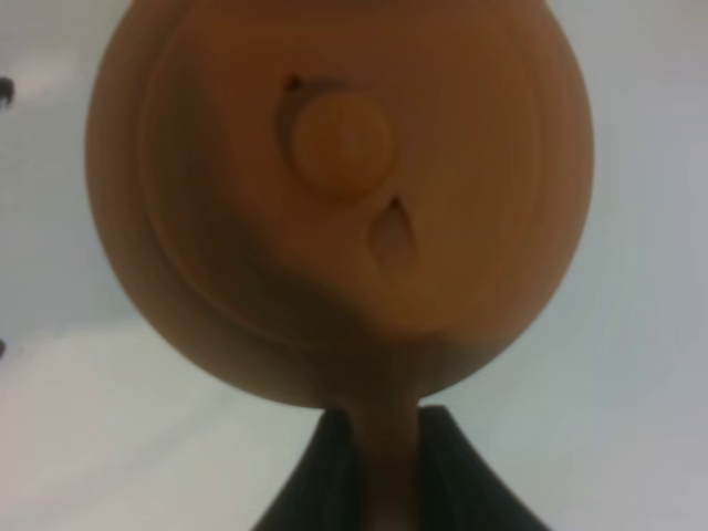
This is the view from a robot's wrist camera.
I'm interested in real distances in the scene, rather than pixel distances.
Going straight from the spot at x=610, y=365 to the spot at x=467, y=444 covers 8.5 inches.
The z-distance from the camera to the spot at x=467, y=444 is 3.8 inches.
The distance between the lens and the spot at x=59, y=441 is 9.6 inches.
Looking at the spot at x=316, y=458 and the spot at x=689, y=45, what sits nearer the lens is the spot at x=316, y=458.
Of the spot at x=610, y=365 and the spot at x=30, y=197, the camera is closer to the spot at x=30, y=197.
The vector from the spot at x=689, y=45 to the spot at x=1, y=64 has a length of 8.8 inches.
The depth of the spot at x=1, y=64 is 6.6 inches.
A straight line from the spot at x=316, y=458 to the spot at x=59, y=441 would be 7.1 inches long.
